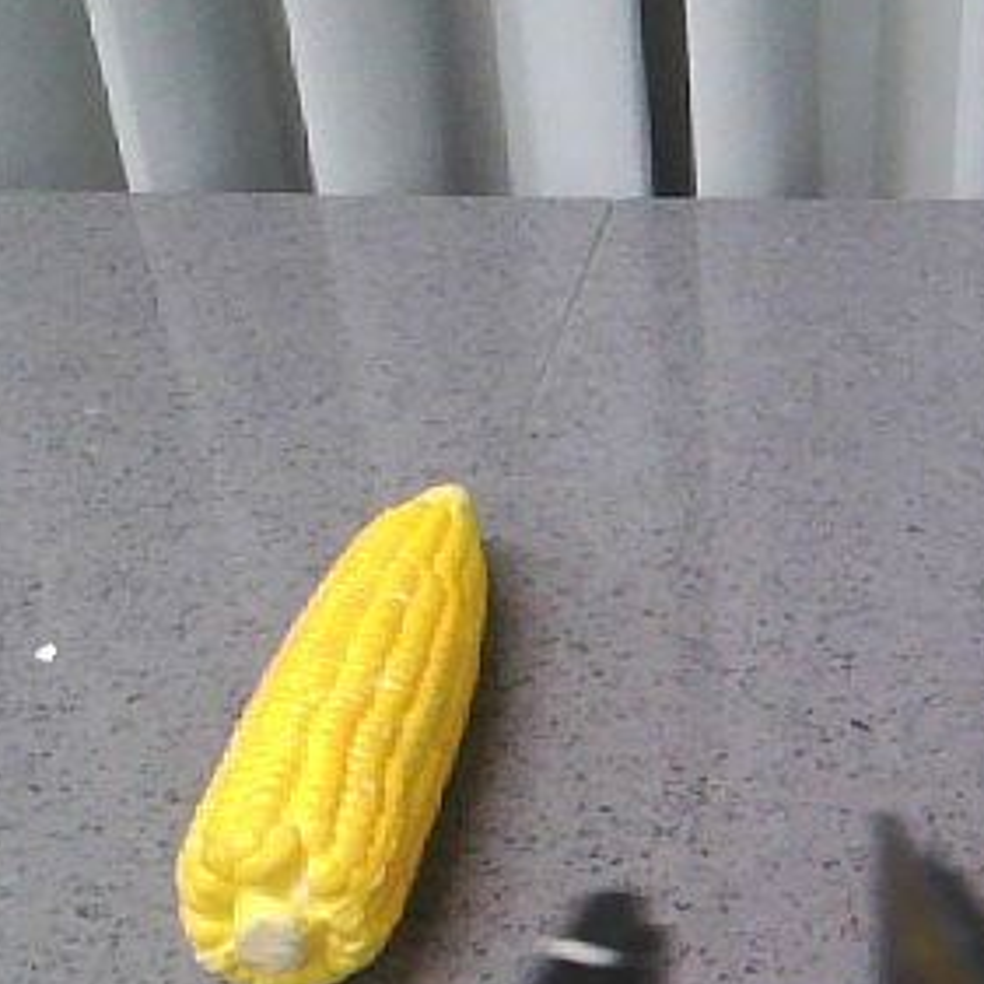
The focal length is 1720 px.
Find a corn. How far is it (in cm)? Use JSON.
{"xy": [302, 856], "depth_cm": 35.6}
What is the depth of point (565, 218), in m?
0.74
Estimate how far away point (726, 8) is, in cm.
71.6
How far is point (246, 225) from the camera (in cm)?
74.0
